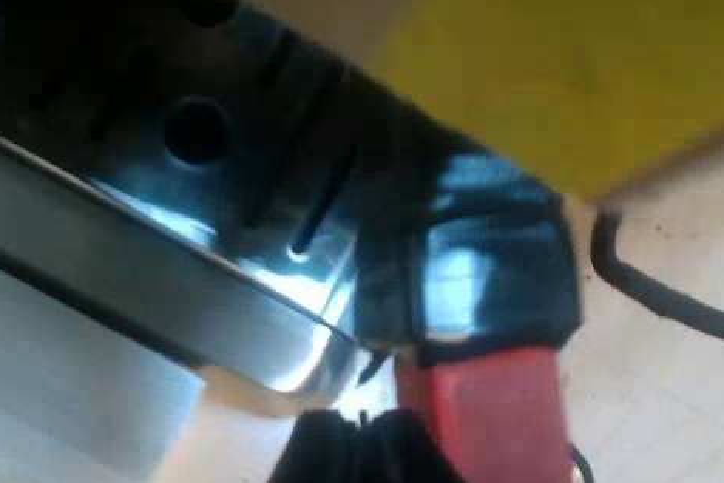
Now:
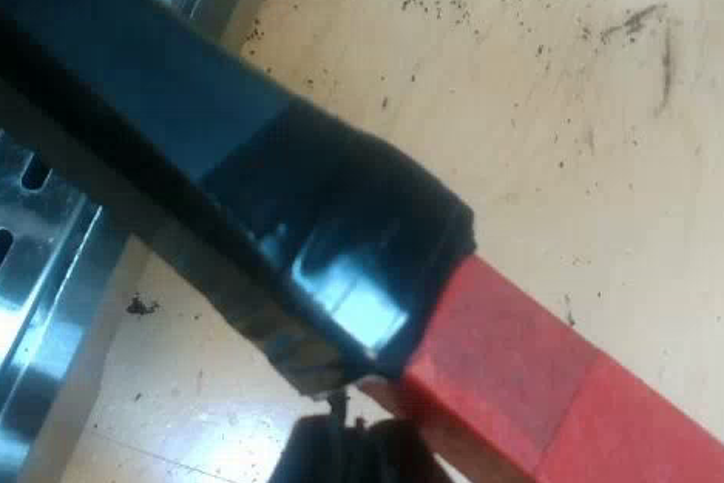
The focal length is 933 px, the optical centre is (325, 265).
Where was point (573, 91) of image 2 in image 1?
out of view
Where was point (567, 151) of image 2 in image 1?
out of view
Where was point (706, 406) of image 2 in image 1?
out of view
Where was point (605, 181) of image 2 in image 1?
out of view
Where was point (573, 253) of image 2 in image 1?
out of view
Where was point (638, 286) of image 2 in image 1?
out of view
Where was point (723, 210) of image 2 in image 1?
out of view
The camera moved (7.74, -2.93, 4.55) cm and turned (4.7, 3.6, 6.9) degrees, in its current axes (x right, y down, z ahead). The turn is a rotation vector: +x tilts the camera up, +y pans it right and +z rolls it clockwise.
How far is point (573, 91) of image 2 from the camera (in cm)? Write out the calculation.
In image 1: out of view, so can't triangulate
Estimated depth: about 37.1 cm
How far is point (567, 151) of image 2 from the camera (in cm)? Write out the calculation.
In image 1: out of view, so can't triangulate
Estimated depth: about 36.2 cm
